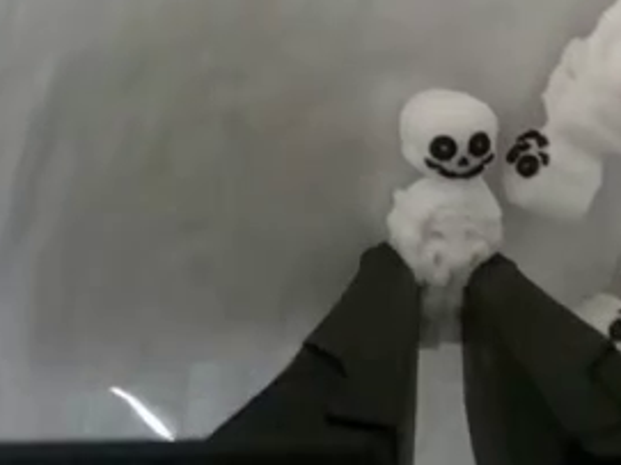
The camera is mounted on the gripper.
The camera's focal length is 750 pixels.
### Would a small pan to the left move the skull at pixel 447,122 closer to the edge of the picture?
yes

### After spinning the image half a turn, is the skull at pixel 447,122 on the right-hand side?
no

